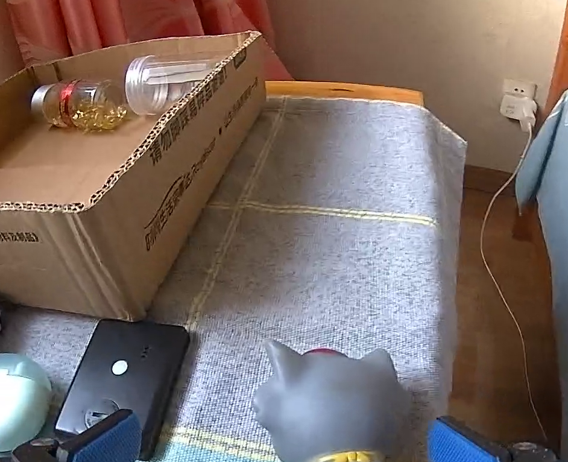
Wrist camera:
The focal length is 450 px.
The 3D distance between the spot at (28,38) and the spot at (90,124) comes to 327 millimetres.
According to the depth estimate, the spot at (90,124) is 363 millimetres from the camera.
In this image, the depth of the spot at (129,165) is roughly 190 millimetres.
